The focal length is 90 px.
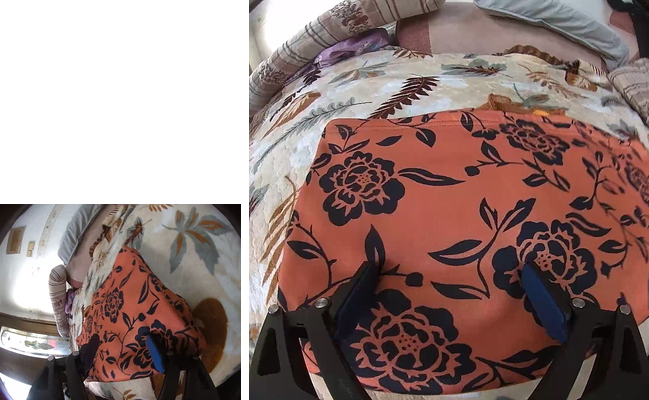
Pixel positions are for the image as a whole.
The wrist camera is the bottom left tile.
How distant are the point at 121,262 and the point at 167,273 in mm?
107

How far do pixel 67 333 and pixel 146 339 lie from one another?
3.617 ft

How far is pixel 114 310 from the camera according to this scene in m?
0.182

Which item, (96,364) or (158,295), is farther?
(96,364)

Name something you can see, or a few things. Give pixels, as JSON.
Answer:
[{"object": "blanket", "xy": [195, 256]}, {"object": "window", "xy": [34, 344]}]

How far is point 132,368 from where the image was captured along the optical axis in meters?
0.115

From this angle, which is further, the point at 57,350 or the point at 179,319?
the point at 57,350

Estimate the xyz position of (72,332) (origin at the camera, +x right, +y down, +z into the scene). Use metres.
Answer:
(-0.463, 0.206, 0.764)

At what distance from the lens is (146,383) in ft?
0.387

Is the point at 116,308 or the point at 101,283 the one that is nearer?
the point at 116,308

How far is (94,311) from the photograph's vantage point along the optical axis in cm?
29.6

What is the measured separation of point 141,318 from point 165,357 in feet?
0.208

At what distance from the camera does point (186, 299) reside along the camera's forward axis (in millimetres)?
94

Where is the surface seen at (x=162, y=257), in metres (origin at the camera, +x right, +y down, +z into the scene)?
(0.068, -0.089, 0.126)

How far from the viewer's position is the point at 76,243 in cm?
39.3

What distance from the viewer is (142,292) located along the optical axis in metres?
0.123

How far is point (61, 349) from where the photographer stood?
100.5 cm

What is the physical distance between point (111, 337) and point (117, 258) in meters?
0.181
